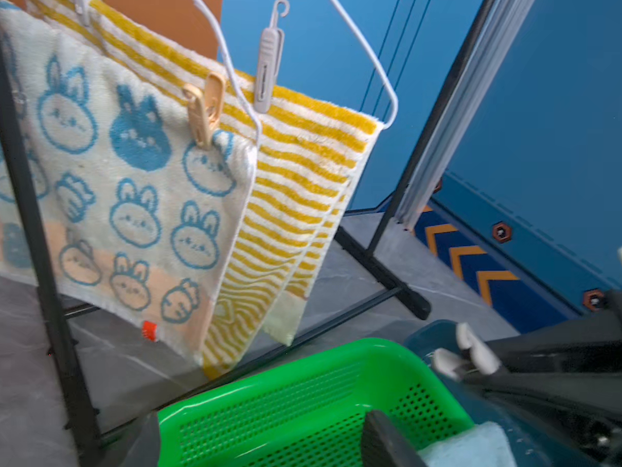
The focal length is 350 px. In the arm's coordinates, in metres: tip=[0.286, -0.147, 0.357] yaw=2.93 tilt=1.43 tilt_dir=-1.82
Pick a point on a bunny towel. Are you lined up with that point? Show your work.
Bunny towel: pixel (128, 187)
Where the gripper would land if lowered vertically: below the image
Error right in the image ≈ -0.105 m
Error up in the image ≈ 0.220 m
Image right, in the arm's axes = (cos(yaw), sin(yaw)) = (cos(2.93), sin(2.93)) = (-0.978, 0.210)
Image up, in the arm's axes = (-sin(yaw), cos(yaw)) = (-0.210, -0.978)
Move = error right × image right + error up × image up = -0.105 × (-0.978, 0.210) + 0.220 × (-0.210, -0.978) = (0.056, -0.237) m
New position = tip + move = (0.286, -0.147) + (0.056, -0.237) = (0.342, -0.384) m
Length of the move = √(0.056² + (-0.237)²) = 0.244 m
Lined up (within 0.02 m)? 0.244 ≥ 0.02, so no
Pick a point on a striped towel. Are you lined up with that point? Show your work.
Striped towel: pixel (304, 182)
Where the gripper would land if lowered vertically: below the image
Error right in the image ≈ 0.047 m
Error up in the image ≈ 0.232 m
Image right, in the arm's axes = (cos(yaw), sin(yaw)) = (cos(2.93), sin(2.93)) = (-0.978, 0.210)
Image up, in the arm's axes = (-sin(yaw), cos(yaw)) = (-0.210, -0.978)
Move = error right × image right + error up × image up = 0.047 × (-0.978, 0.210) + 0.232 × (-0.210, -0.978) = (-0.095, -0.217) m
New position = tip + move = (0.286, -0.147) + (-0.095, -0.217) = (0.191, -0.364) m
Length of the move = √((-0.095)² + (-0.217)²) = 0.237 m
Lined up (within 0.02 m)? 0.237 ≥ 0.02, so no
